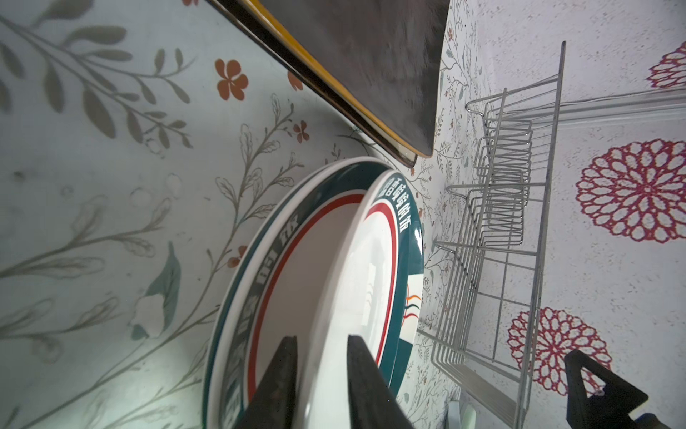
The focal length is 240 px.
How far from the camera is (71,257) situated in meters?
0.077

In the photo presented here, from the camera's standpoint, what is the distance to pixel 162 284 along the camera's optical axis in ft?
0.315

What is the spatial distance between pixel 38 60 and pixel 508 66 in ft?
2.400

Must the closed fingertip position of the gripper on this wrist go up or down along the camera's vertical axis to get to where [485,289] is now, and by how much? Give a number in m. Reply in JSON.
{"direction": "down", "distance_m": 0.146}

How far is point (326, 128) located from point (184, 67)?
0.084 m

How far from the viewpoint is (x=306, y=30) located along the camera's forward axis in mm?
98

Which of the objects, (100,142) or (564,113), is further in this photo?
(564,113)

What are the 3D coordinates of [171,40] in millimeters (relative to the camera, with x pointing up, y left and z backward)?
(61, 57, -91)

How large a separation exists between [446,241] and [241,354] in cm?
36.5

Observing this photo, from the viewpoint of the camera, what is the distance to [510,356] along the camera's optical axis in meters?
0.596

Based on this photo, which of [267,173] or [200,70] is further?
[267,173]

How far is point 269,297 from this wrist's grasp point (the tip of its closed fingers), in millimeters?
34

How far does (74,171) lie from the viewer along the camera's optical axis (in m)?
0.075

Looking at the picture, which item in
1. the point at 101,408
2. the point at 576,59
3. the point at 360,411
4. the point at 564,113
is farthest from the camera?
the point at 564,113

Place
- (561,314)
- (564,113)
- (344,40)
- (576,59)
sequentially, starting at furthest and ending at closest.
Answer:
1. (564,113)
2. (561,314)
3. (576,59)
4. (344,40)

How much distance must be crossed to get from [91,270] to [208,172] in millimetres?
51

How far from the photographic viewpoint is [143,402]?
3.73 inches

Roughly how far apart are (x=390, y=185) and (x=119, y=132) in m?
0.137

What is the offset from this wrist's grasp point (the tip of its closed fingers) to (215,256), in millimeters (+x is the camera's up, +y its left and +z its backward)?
(32, 48, -17)

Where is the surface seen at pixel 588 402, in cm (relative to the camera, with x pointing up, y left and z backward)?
(-16.7, -25.2, -22.7)

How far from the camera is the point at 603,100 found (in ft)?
1.815

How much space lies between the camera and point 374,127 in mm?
161

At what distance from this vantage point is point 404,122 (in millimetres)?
172

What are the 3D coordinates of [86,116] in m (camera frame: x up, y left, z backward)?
(0.029, 0.075, -0.076)

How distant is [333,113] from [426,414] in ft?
1.556

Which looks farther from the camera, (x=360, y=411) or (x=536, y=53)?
(x=536, y=53)

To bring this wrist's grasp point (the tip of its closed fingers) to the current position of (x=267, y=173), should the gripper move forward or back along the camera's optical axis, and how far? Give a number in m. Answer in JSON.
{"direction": "forward", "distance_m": 0.033}
